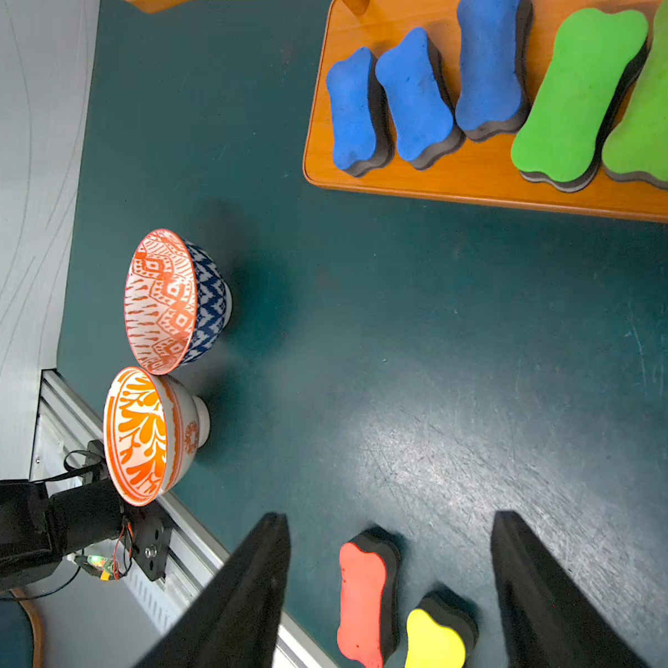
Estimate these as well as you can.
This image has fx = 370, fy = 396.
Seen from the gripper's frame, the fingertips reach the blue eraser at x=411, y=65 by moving 15 mm to the right, 119 mm up and 208 mm forward.
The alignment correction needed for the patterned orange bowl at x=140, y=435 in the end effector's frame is 241 mm to the left and 167 mm down.
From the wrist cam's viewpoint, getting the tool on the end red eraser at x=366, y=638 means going down.
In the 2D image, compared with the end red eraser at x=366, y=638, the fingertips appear higher.
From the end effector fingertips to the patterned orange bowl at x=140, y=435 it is 369 mm.
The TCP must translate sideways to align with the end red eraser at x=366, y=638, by 11 mm to the left.
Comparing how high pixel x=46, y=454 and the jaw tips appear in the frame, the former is higher.
